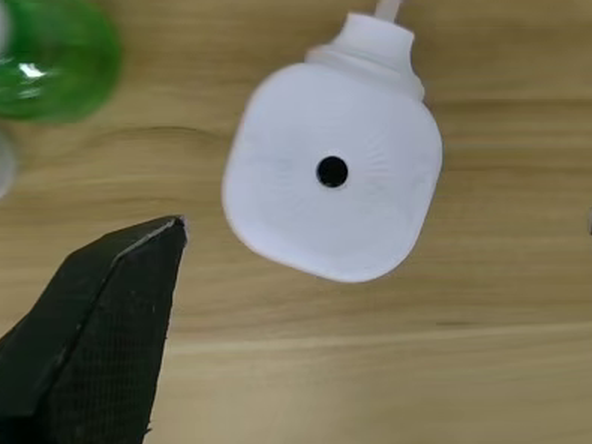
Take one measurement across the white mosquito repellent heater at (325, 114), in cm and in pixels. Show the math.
Real size ~ 5.3 cm
Endpoints: (256, 90), (442, 155)
Size in the image = sqrt((442 - 256)**2 + (155 - 90)**2) = 197 px
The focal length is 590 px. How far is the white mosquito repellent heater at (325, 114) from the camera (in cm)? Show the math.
Depth = focal length * real size / size in the image = 590 * 5.3 / 197 = 15.9 cm
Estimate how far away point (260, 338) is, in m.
0.21
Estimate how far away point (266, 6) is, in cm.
20.2
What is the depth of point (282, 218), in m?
0.15
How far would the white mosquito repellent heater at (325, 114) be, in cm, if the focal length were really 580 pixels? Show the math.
Depth = focal length * real size / size in the image = 580 * 5.3 / 197 = 15.6 cm
